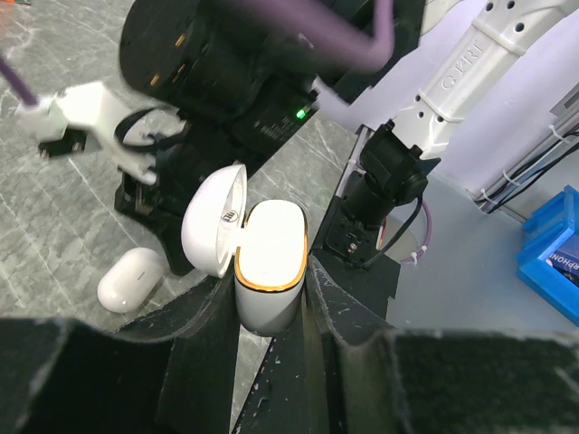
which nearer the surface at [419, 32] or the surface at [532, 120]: The surface at [419, 32]
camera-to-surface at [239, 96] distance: 19.1 centimetres
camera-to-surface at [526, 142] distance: 65.9 centimetres
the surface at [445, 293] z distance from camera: 49.8 centimetres
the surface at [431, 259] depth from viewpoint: 53.8 centimetres
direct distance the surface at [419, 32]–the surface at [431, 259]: 39.5 centimetres
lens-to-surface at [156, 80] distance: 15.9 centimetres
